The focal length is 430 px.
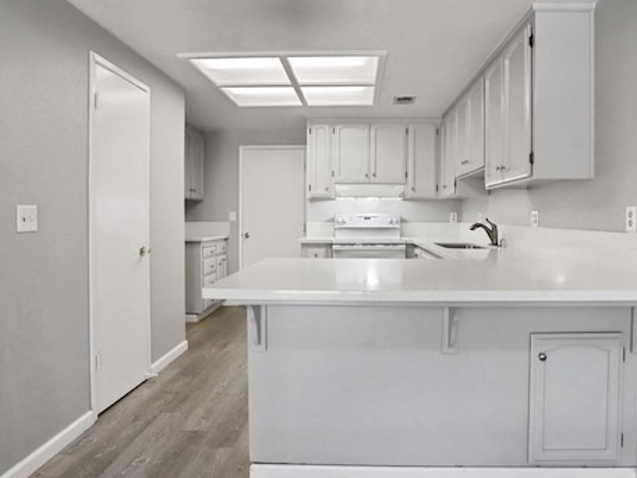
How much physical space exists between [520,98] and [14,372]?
2820mm

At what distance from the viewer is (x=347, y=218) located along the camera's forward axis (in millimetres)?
4929

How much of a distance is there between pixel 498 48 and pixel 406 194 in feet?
7.33

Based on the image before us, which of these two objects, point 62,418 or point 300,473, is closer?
point 300,473

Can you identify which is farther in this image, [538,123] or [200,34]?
[200,34]

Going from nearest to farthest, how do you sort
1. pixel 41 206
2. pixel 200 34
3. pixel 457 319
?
1. pixel 457 319
2. pixel 41 206
3. pixel 200 34

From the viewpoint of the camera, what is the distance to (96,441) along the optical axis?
236cm

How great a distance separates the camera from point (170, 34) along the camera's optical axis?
2588 mm

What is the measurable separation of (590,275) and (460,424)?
825mm

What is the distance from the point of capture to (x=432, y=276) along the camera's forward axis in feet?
5.47

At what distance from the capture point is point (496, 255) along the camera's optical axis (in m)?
2.62

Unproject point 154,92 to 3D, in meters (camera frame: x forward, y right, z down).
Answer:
(3.23, -1.21, -1.09)

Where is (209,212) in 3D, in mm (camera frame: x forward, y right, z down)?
(5663, -1397, -349)

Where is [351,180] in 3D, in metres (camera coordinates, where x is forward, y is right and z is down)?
(4.80, 0.38, -0.66)

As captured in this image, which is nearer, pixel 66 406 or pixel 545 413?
pixel 545 413

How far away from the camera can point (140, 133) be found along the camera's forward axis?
9.96 feet

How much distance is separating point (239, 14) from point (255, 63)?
2.09 ft

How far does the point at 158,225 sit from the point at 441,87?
8.30ft

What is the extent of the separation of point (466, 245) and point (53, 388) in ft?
10.9

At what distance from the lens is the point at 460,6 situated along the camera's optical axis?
7.03 feet

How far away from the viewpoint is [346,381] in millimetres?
1888

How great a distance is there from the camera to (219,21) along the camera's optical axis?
2381 millimetres

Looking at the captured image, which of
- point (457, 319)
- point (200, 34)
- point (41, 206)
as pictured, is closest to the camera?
point (457, 319)
